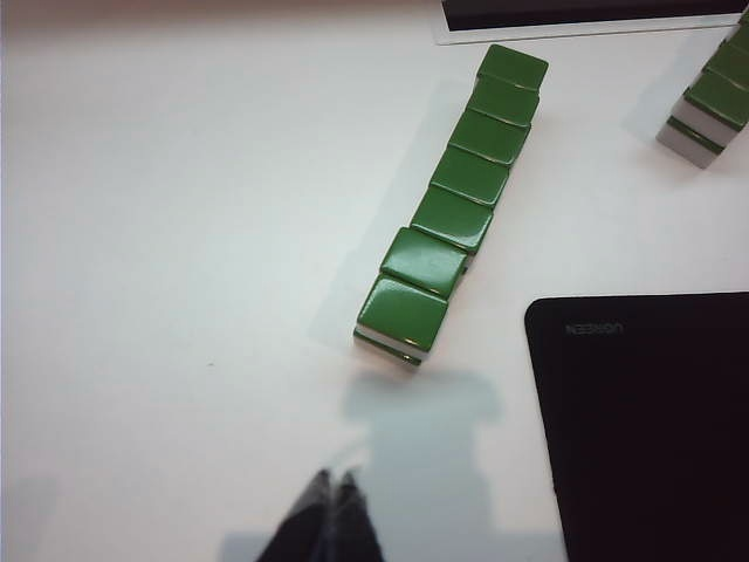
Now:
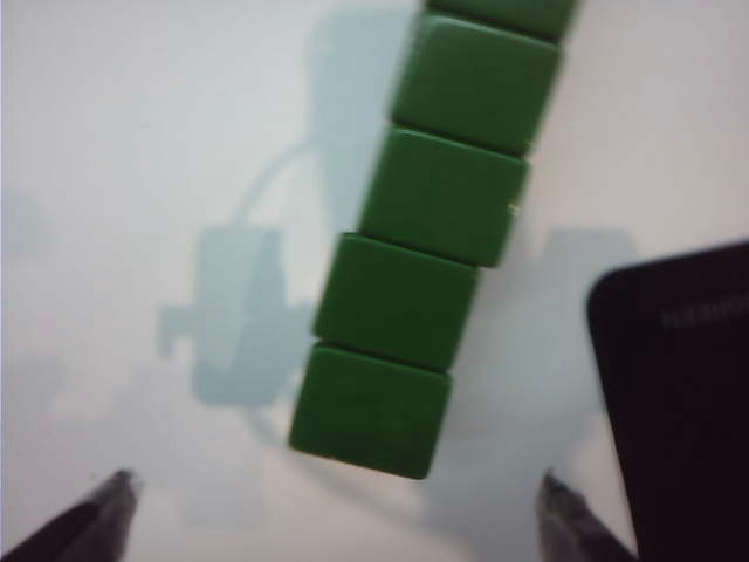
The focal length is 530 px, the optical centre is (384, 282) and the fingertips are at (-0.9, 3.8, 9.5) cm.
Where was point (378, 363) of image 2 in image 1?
[412, 289]
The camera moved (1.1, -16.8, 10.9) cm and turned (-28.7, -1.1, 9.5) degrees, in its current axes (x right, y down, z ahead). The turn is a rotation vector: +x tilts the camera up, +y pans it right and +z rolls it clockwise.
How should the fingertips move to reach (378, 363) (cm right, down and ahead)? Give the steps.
Match in image 1: (412, 289)
Lens distortion: small
Corrected for the turn = (412, 289) rotated by (28.7, 1.1, -9.5) degrees = (403, -5)
Disparity in y = -5 − 363 = -368 px
Pixels from centre = -5 − 282 = -287 px
Depth = (focal length × move down − pixels from centre × move ahead) ÷ disparity = (530 × (-16.8) − (-287) × 10.9) ÷ (-368) = (-8904 − (-3128.3)) ÷ (-368) = -5775.7 ÷ (-368) = 15.7 cm
Right of the camera = (x − centre x) × depth ÷ focal length = (378 − 384) × 15.7 ÷ 530 = -0.2 cm
Down from the camera = (y − centre y) × depth ÷ focal length = (363 − 282) × 15.7 ÷ 530 = 2.4 cm
From the fingertips = (right, down, depth) − fingertips = (-0.2, 2.4, 15.7) − (-0.9, 3.8, 9.5) = (0.7, -1.4, 6.2) cm
Between the fingers? no
